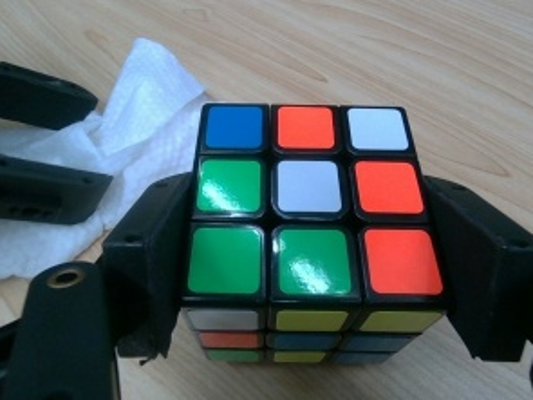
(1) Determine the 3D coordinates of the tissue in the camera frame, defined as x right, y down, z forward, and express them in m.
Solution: (-0.057, -0.018, 0.166)
